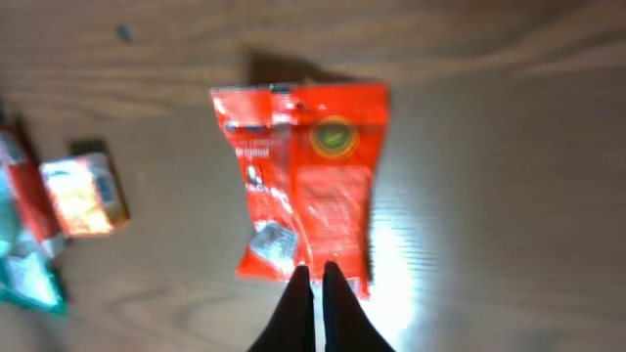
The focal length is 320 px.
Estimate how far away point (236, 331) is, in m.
0.324
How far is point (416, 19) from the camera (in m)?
0.193
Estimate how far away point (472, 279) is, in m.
0.233
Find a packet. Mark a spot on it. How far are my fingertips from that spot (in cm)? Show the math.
Where the fingertips would meet: at (309, 291), depth ~ 9.5 cm
Packet: at (79, 180), depth ~ 28.2 cm
Ahead = object depth - fingertip depth = 28.2 - 9.5 = 18.7 cm
Right of the fingertips ~ -20.6 cm
Down from the fingertips ~ -3.0 cm
Total distance = sqrt(ahead**2 + right**2 + down**2) = sqrt(18.7**2 + (-20.6)**2 + (-3.0)**2) = 28.0 cm
